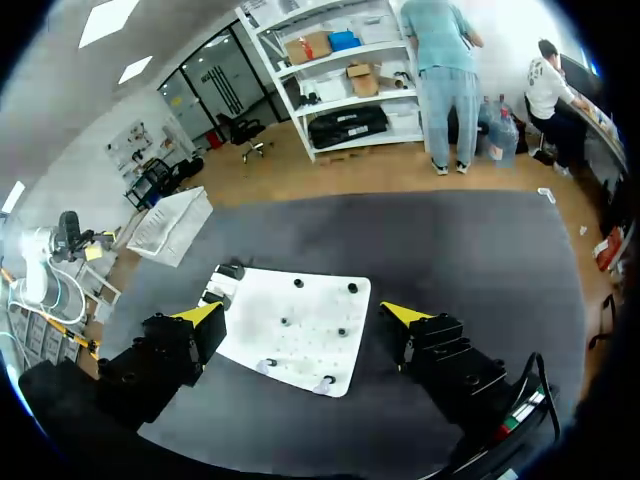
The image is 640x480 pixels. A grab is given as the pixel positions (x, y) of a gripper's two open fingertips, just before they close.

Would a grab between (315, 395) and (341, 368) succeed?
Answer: No

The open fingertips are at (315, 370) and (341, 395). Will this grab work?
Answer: Yes

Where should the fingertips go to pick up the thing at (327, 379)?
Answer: [[317, 373], [338, 393]]

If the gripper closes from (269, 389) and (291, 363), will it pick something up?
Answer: No

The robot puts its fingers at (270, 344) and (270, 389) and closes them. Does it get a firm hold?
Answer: Yes

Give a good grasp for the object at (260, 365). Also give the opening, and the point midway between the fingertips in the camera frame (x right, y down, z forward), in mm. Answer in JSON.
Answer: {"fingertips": [[254, 364], [289, 368]], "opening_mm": 52, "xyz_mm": [-47, 171, 228]}

